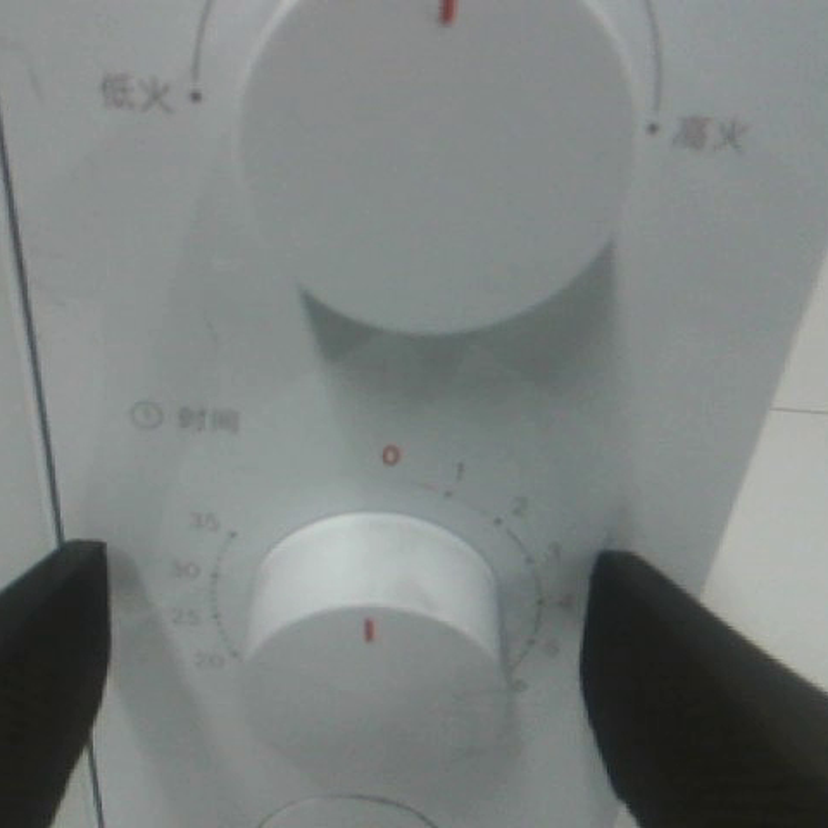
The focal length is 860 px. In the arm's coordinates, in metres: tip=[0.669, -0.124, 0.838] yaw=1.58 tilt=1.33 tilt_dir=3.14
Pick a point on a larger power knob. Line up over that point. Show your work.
Larger power knob: pixel (432, 156)
Going straight down, the gripper lands at: (392, 673)
Gap right in the picture ≈ -0.004 m
Gap up in the picture ≈ 0.000 m
Picture right, in the arm's axes = (cos(yaw), sin(yaw)) = (cos(1.58), sin(1.58)) = (-0.009, 1.000)
Picture up, in the arm's axes = (-sin(yaw), cos(yaw)) = (-1.000, -0.009)
Move = gap right × picture right + gap up × picture up = -0.004 × (-0.009, 1.000) + 0.000 × (-1.000, -0.009) = (0.000, -0.004) m
New position = tip + move = (0.669, -0.124) + (0.000, -0.004) = (0.669, -0.128) m
Distance to move = √(0.000² + (-0.004)²) = 0.004 m
Lined up already (within 0.02 m)? 0.004 < 0.02, so yes
